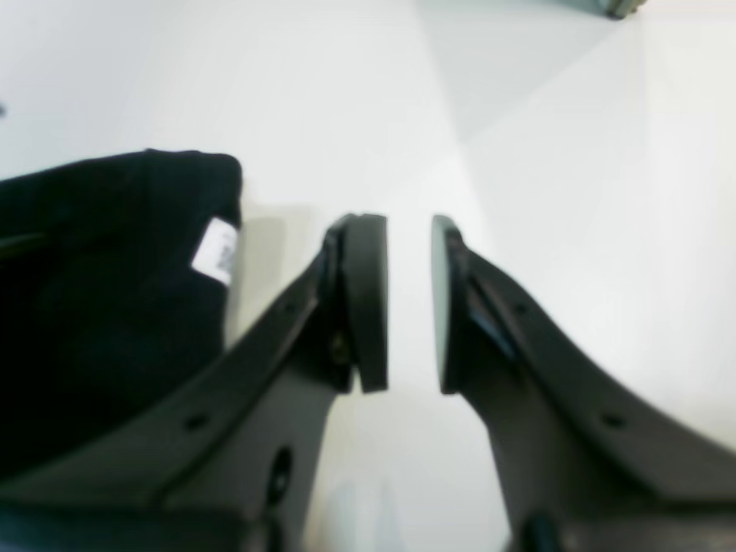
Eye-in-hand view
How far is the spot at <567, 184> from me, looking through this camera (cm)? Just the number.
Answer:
23.0
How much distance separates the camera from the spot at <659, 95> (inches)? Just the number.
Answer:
9.8
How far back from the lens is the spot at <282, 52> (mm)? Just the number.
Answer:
289
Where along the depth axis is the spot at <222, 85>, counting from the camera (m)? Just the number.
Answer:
0.282
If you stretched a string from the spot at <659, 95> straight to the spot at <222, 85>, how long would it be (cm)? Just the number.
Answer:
28.0
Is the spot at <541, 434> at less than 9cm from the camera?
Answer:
yes
